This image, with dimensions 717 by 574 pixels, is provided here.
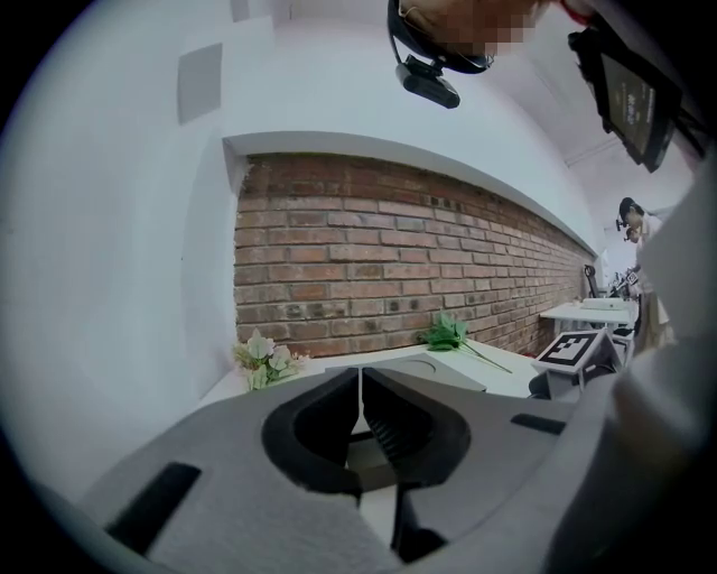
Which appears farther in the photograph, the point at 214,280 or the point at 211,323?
the point at 214,280

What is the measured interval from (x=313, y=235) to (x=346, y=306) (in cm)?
24.8

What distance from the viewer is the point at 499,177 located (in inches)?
21.80

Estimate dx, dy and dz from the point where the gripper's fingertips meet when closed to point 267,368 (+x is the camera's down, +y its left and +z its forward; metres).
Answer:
(0.134, 0.216, 0.226)

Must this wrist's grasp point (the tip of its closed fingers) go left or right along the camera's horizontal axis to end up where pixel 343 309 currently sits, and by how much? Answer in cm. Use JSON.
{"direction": "left", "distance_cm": 5.5}

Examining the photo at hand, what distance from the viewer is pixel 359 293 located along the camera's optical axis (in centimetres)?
53.7

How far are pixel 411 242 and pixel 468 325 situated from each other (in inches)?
17.09

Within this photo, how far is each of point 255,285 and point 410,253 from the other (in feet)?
1.722

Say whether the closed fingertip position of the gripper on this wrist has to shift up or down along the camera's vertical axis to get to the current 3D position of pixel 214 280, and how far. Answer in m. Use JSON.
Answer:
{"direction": "up", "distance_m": 0.067}

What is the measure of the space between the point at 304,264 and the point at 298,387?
46.2 cm

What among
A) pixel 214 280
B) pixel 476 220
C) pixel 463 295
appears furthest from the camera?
pixel 476 220

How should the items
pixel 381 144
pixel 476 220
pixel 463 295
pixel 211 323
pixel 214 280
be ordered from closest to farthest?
1. pixel 211 323
2. pixel 214 280
3. pixel 381 144
4. pixel 463 295
5. pixel 476 220

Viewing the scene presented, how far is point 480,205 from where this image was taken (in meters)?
0.699

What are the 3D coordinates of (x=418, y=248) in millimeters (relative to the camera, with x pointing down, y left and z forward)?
(-141, -222, 599)

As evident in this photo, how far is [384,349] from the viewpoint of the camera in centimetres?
54.8

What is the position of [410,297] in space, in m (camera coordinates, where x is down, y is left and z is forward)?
(0.041, -0.183, 0.579)

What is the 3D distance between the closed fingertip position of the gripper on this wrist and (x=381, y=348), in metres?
0.468

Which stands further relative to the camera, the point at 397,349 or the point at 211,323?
the point at 397,349

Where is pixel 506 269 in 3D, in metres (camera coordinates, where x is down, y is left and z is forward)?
(-0.088, -0.788, 0.726)

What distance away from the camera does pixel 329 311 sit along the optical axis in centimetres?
51.3

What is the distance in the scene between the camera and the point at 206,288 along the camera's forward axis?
334 mm

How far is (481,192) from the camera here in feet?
2.326

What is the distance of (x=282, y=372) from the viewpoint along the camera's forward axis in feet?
1.143

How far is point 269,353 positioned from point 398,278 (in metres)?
0.449

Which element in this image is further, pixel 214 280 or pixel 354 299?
pixel 354 299

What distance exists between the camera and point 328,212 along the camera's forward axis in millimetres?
527

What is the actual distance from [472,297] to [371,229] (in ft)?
1.702
